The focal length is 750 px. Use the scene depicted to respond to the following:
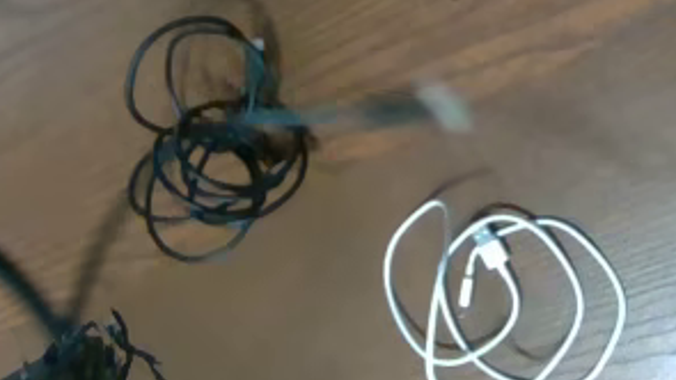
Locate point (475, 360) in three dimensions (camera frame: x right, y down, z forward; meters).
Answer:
(0.085, 0.105, 0.459)

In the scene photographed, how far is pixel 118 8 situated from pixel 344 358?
12.19 inches

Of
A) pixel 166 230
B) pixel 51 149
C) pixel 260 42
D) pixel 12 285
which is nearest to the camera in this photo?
pixel 260 42

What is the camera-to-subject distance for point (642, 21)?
1.196 feet

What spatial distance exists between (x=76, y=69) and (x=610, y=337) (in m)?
0.452

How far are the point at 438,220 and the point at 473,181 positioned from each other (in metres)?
0.035

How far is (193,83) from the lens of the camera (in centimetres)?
55.6

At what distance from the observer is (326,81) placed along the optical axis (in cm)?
48.9

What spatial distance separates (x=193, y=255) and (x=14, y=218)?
8.12 inches

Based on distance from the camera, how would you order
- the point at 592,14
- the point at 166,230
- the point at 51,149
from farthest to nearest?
the point at 51,149, the point at 166,230, the point at 592,14

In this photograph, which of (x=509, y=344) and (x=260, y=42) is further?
(x=260, y=42)

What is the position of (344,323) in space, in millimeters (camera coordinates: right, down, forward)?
(7, 89, 514)

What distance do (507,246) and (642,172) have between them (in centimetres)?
9.3

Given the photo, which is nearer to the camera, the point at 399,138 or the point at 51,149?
the point at 399,138

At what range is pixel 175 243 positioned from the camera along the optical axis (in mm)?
592

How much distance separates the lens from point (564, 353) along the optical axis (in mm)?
424

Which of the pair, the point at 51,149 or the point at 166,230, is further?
the point at 51,149

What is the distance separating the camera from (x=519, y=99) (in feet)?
1.355

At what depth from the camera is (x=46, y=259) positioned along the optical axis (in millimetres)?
684

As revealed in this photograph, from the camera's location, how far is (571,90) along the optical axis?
15.52 inches

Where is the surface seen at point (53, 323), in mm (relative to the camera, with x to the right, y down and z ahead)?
(-234, 111, 693)

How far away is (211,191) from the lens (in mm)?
562

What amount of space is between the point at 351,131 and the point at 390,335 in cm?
13.5
